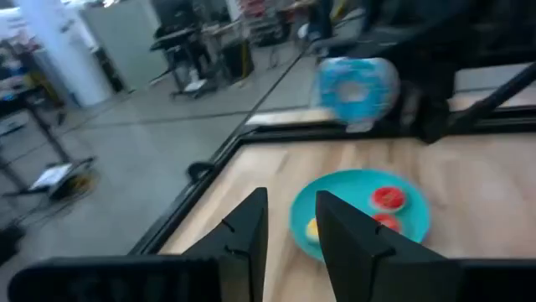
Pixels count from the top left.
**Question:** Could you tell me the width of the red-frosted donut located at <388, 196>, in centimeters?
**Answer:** 4.6 cm

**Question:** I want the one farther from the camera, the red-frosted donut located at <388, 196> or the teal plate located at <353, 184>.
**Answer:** The teal plate

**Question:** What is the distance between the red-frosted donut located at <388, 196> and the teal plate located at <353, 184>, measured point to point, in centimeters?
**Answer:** 7.5 cm

